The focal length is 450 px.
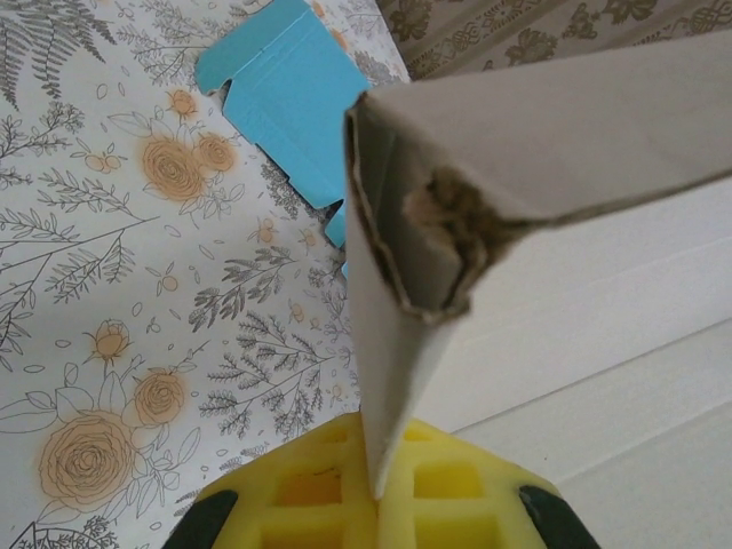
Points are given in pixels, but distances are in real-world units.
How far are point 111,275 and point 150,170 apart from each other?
7.4cm

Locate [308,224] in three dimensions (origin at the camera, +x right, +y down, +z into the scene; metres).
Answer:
(-0.052, -0.042, 0.375)

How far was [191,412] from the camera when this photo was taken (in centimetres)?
24.6

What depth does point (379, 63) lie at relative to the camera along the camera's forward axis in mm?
593

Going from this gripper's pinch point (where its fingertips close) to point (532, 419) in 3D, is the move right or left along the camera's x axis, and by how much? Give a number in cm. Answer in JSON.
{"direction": "right", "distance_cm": 5.9}

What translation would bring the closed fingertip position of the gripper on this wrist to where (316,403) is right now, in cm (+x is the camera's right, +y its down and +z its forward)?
(-4.1, 5.8, 22.8)

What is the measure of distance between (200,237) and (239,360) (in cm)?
8.3

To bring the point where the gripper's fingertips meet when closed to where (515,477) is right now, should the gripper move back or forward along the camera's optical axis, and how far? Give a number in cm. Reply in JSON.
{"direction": "back", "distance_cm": 2.8}

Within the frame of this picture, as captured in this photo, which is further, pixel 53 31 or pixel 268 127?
pixel 268 127

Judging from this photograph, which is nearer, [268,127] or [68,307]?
[68,307]

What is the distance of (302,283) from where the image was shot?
1.145 ft

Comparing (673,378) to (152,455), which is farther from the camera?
(152,455)

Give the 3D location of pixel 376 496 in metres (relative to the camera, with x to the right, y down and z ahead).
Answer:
(0.001, 0.031, 0.061)

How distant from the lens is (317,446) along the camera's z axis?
0.253ft

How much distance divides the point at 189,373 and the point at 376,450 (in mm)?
216

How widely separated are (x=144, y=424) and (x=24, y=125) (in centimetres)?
16.3

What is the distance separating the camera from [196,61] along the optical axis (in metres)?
0.330

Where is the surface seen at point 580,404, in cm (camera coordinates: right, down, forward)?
(8.2, 5.0, 17.2)

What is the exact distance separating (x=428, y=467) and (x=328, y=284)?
30.7cm

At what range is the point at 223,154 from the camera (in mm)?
324

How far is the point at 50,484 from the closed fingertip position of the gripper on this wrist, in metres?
0.176

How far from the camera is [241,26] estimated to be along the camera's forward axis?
37.8cm

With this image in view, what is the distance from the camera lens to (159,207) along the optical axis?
269mm

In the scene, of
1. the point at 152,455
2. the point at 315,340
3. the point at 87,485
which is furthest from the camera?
the point at 315,340

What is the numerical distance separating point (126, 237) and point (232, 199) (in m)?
0.087

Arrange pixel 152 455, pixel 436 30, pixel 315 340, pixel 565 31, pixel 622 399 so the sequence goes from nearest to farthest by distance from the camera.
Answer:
pixel 622 399 < pixel 152 455 < pixel 315 340 < pixel 565 31 < pixel 436 30

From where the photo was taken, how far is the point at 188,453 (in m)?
0.238
